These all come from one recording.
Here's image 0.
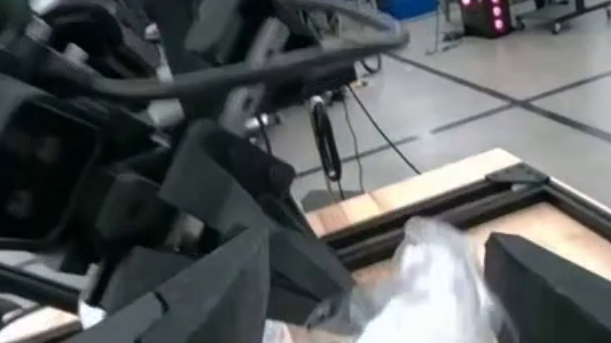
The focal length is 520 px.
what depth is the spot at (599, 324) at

0.2 ft

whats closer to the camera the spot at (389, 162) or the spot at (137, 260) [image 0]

the spot at (137, 260)

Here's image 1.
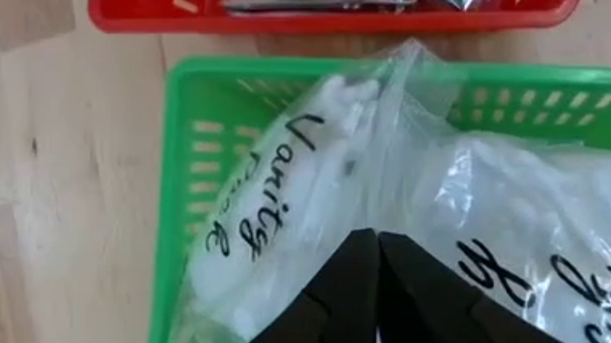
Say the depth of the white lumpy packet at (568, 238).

0.4 ft

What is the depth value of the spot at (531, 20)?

0.4 ft

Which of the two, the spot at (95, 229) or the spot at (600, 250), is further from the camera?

the spot at (95, 229)

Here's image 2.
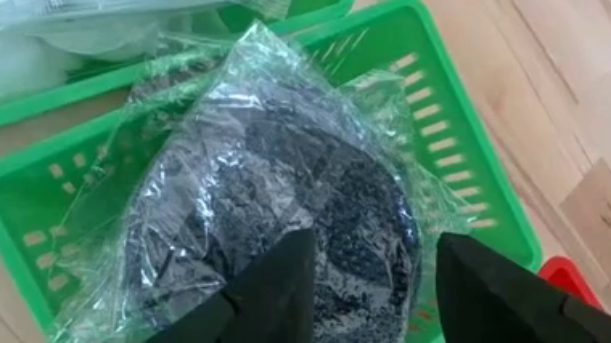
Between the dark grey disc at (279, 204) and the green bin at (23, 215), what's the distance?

0.2 ft

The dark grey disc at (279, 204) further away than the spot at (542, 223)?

no

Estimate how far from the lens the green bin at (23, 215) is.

0.5 ft

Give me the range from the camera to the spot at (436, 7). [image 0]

17.9 ft

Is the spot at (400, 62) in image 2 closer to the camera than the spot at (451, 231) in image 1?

no

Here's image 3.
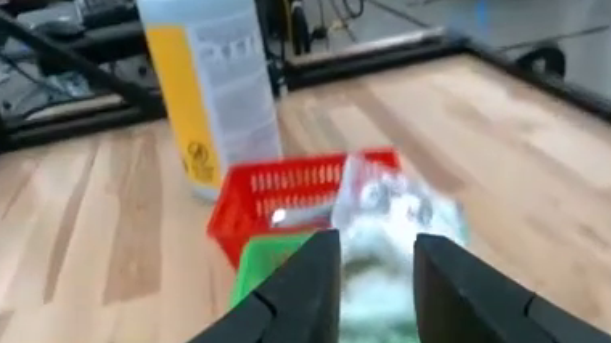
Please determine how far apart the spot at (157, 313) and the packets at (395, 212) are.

0.7 ft

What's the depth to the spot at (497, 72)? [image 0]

12.5 ft

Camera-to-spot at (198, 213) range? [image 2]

0.5 ft

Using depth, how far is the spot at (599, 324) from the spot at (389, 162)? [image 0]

9.6 ft

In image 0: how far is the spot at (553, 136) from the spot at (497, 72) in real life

4.0 ft

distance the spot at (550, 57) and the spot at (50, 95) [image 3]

2.6 ft

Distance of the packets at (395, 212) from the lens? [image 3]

1.0 ft

